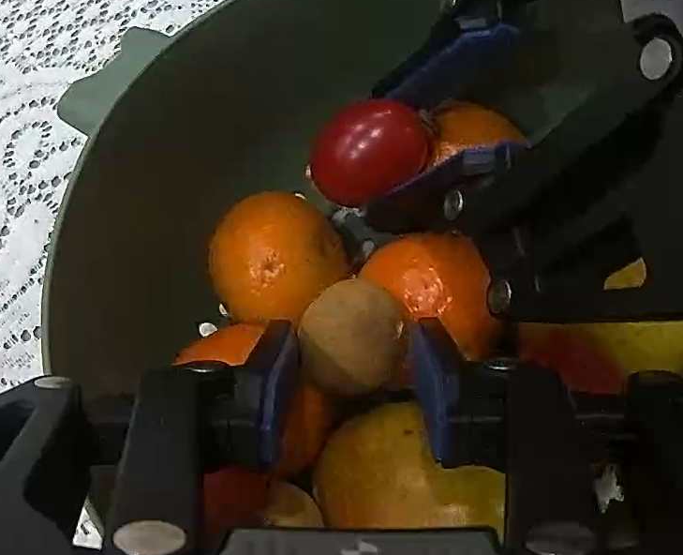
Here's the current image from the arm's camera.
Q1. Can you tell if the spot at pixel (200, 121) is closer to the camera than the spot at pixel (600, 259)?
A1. No

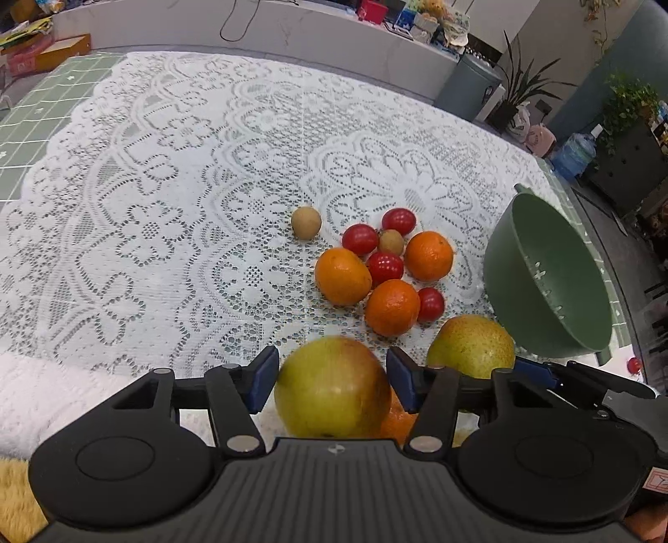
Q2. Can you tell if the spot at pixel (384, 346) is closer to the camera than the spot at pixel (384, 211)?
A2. Yes

